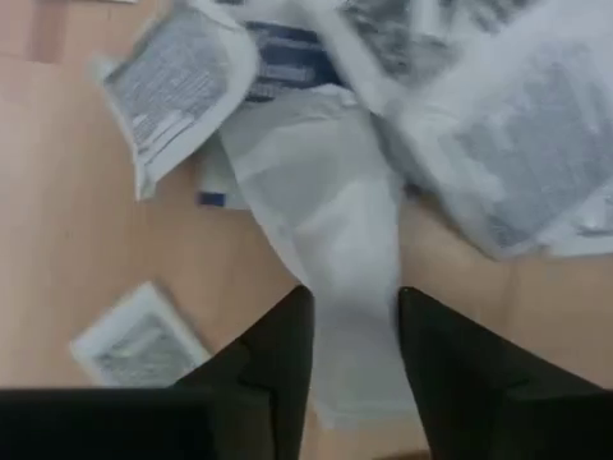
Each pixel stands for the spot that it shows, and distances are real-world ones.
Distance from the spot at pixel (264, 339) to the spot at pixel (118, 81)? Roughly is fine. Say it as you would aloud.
three inches
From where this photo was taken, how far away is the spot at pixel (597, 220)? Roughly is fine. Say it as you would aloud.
four inches
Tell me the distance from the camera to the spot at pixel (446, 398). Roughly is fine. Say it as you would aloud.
three inches
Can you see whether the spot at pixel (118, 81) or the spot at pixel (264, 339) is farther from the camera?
the spot at pixel (118, 81)
